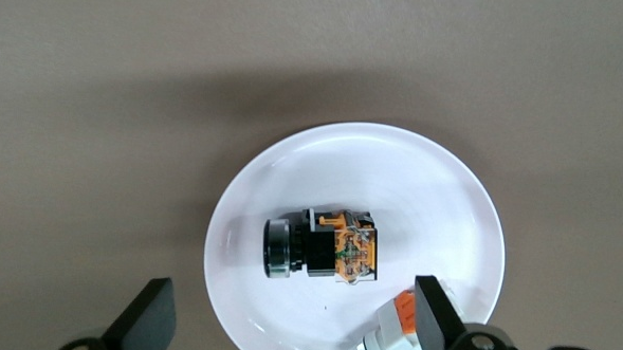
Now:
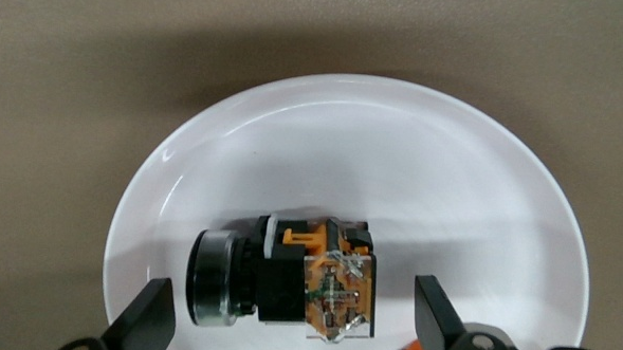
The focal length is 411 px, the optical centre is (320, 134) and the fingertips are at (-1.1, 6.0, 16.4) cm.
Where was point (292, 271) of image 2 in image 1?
[327, 238]
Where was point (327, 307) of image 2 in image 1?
[348, 261]
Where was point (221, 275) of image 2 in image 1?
[284, 244]
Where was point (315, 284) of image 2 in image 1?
[341, 247]
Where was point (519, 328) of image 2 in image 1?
[467, 278]
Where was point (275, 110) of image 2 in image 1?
[311, 143]
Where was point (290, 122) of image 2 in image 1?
[320, 150]
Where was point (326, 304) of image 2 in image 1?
[347, 259]
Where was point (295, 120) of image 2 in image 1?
[323, 149]
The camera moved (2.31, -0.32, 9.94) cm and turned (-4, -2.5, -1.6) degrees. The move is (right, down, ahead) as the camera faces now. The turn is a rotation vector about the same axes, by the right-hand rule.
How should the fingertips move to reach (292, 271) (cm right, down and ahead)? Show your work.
Same point in image 1: (327, 238)
Lens distortion: small
Without the rotation = (327, 238) rotated by (4, 2.5, 1.6) degrees = (342, 208)
Shift in y = 208 - 271 = -63 px
Pixels from centre = 208 - 134 = 74 px
Depth = (focal length * move down - pixels from centre * move ahead) / shift = (411 * (-0.32) - 74 * 9.94) / (-63) = (-131.52 - 735.56) / (-63) = -867.08 / (-63) = 13.8 cm
Right of the camera = (x - centre x) * depth / focal length = (292 - 320) * 13.8 / 411 = -0.9 cm
Down from the camera = (y - centre y) * depth / focal length = (271 - 134) * 13.8 / 411 = 4.6 cm
Offset = (right, down, depth) - fingertips = (-0.9, 4.6, 13.8) - (-1.1, 6.0, 16.4) = (0.2, -1.4, -2.6) cm
Between the fingers? maybe
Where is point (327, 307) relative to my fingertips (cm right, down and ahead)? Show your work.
Same point in image 1: (348, 261)
Lens distortion: small
Without the rotation = (348, 261) rotated by (4, 2.5, 1.6) degrees = (362, 232)
Shift in y = 232 - 307 = -75 px
Pixels from centre = 232 - 134 = 98 px
Depth = (focal length * move down - pixels from centre * move ahead) / shift = (411 * (-0.32) - 98 * 9.94) / (-75) = (-131.52 - 974.12) / (-75) = -1105.64 / (-75) = 14.7 cm
Right of the camera = (x - centre x) * depth / focal length = (327 - 320) * 14.7 / 411 = 0.3 cm
Down from the camera = (y - centre y) * depth / focal length = (307 - 134) * 14.7 / 411 = 6.2 cm
Offset = (right, down, depth) - fingertips = (0.3, 6.2, 14.7) - (-1.1, 6.0, 16.4) = (1.4, 0.2, -1.7) cm
Between the fingers? yes
